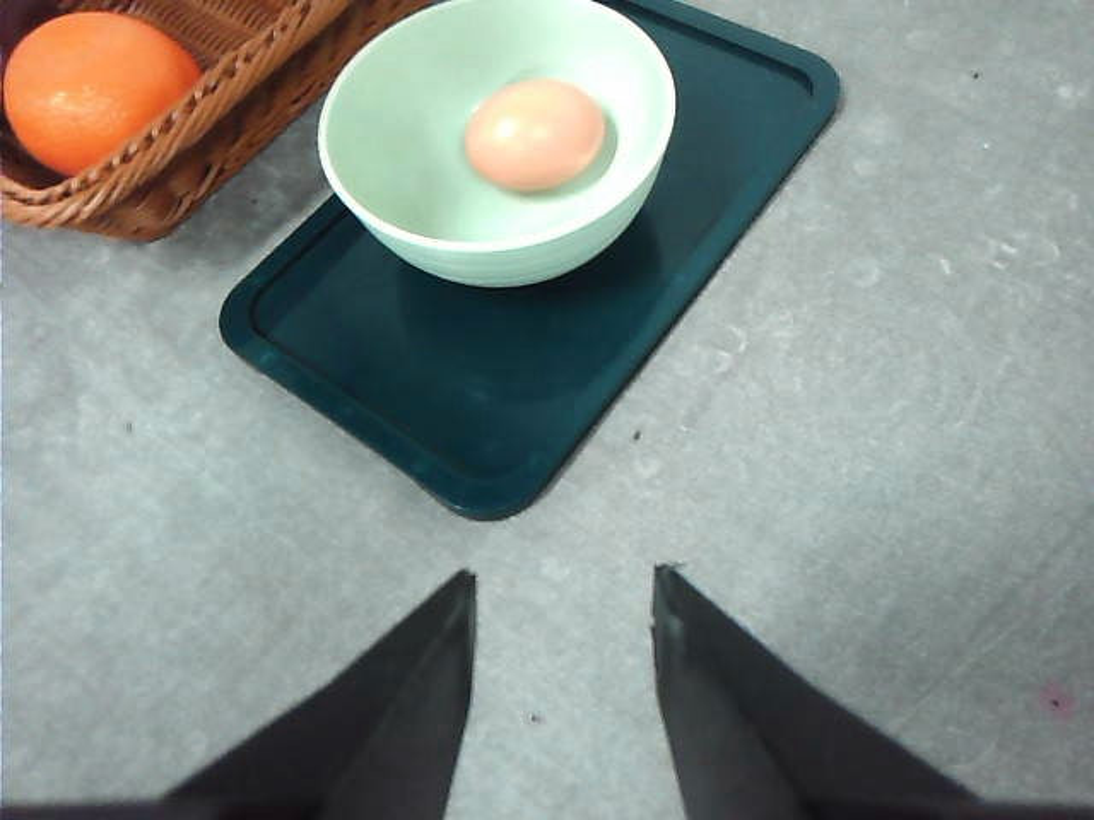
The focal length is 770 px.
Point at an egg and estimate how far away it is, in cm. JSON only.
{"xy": [534, 135], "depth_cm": 31.1}
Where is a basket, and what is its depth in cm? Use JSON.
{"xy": [270, 55], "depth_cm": 32.1}
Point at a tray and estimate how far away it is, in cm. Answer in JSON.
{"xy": [472, 385], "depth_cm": 30.7}
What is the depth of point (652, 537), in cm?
27.7
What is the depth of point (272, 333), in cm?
32.6
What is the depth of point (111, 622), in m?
0.28
